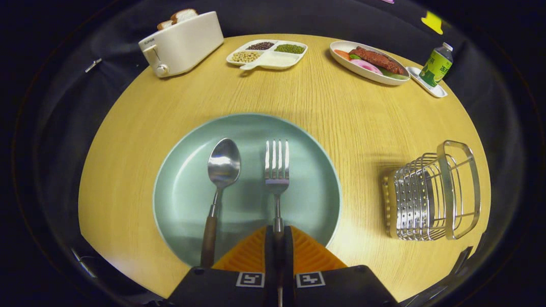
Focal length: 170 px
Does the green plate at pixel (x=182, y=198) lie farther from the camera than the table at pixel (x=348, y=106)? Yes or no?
No.

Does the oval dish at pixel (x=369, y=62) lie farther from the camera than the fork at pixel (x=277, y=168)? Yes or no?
Yes.

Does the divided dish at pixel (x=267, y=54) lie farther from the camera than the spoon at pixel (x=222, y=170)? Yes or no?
Yes.

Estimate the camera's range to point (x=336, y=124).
Around 21.3 centimeters.

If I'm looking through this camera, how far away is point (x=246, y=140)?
Around 19.8 centimeters.

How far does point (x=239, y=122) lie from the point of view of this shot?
Around 19.8 centimeters.

